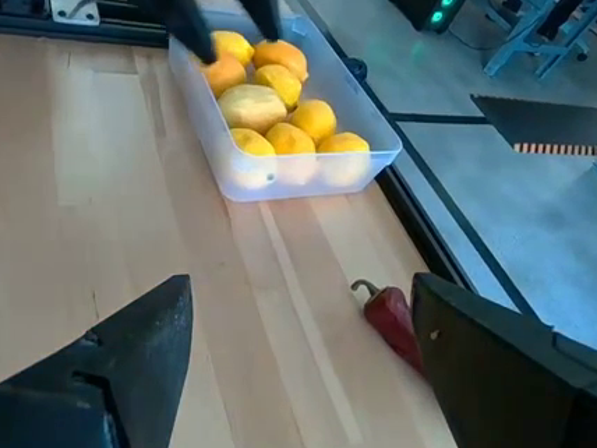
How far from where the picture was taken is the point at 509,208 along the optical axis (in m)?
2.272

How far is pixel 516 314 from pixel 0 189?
38.1 cm

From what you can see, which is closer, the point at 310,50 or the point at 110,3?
the point at 110,3

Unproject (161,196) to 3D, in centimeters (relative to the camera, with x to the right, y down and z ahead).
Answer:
(-12.4, -2.5, 39.8)

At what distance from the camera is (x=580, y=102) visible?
11.477ft

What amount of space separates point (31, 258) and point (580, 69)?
4.594m

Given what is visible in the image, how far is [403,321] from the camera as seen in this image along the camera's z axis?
1.212ft

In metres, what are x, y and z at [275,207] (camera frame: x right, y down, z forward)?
(-0.023, -0.016, 0.442)

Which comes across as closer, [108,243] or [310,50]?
[108,243]

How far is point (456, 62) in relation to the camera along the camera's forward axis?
10.643 ft

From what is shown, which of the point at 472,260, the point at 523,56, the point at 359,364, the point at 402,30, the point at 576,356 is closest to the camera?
the point at 576,356

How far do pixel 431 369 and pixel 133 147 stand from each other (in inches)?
15.32

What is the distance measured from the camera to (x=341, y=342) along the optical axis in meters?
0.373

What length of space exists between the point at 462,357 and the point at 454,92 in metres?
3.078

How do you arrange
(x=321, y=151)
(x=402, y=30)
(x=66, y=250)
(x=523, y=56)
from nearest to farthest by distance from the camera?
1. (x=66, y=250)
2. (x=321, y=151)
3. (x=402, y=30)
4. (x=523, y=56)

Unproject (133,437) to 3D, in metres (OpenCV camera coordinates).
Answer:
(-0.026, 0.034, 0.070)

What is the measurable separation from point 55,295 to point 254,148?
20.5 cm

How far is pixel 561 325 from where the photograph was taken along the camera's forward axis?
1.851m

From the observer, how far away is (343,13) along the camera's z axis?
311.6 centimetres

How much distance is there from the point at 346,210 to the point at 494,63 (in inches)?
129.87

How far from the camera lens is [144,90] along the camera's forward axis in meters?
0.483

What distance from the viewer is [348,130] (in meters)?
0.534

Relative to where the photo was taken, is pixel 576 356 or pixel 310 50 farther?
pixel 310 50
